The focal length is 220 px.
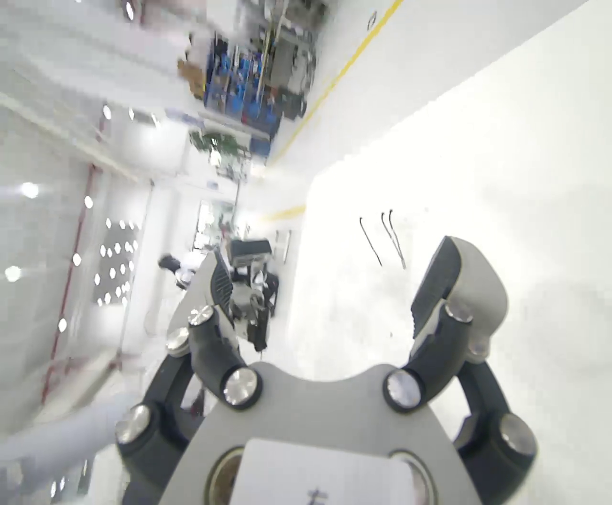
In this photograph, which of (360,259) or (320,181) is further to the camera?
(320,181)

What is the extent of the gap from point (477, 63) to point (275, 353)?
10.296ft

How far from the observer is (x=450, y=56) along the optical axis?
1.122m

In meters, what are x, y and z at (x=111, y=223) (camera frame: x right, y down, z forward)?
(-5.619, -0.347, 5.617)

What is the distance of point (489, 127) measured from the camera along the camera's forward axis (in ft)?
0.847

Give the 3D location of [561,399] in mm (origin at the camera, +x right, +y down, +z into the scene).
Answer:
(191, 132, 170)

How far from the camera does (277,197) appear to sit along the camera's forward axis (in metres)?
3.905

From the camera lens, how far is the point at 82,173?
5.158m

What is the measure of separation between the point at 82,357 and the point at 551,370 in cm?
912.4

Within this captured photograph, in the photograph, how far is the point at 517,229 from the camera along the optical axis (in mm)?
216

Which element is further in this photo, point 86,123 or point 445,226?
point 86,123

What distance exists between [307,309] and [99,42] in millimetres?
6105

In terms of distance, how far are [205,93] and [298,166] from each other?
9.265 ft

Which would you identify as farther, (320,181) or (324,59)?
(324,59)

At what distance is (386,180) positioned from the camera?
0.411 meters

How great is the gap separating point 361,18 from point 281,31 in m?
1.723

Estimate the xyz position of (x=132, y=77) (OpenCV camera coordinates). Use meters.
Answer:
(-3.534, -2.919, 3.915)

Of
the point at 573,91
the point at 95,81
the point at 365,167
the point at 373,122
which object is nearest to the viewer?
the point at 573,91

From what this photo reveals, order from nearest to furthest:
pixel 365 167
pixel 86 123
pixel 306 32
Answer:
pixel 365 167 < pixel 306 32 < pixel 86 123

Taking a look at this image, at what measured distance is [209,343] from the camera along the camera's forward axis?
71 mm

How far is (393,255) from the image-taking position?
1.184 feet

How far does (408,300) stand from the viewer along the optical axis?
316mm

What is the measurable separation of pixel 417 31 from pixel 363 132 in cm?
66.5
